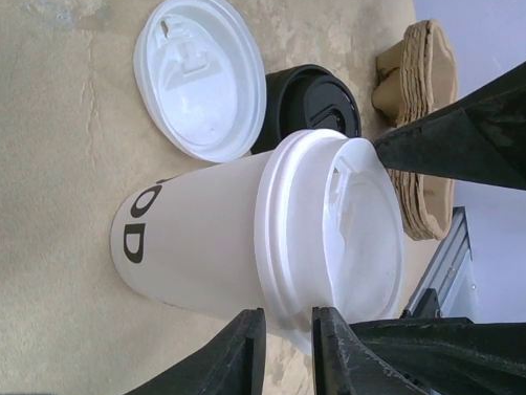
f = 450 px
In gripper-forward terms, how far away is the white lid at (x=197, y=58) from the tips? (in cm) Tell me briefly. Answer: About 17.1 cm, forward only.
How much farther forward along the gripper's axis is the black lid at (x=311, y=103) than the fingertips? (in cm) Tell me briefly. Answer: Looks like 18.5 cm.
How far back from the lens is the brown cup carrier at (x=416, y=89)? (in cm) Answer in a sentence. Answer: The depth is 41.8 cm.
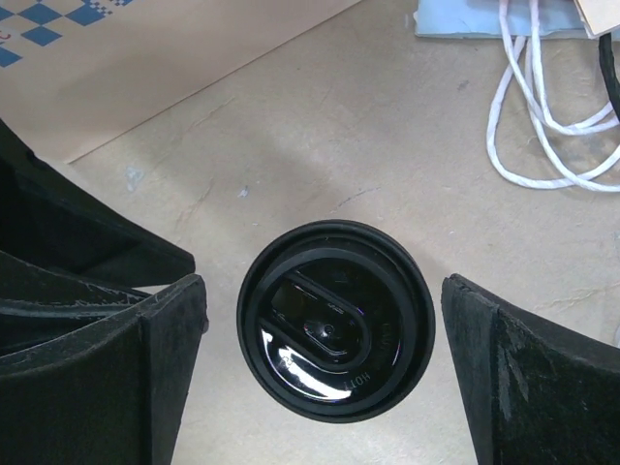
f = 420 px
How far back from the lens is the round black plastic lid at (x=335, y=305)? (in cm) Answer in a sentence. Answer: The depth is 16.9 cm.
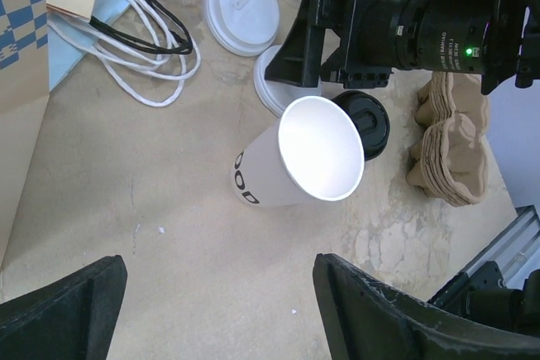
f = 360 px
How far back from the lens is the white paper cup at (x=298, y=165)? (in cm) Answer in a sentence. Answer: The depth is 28.3 cm.
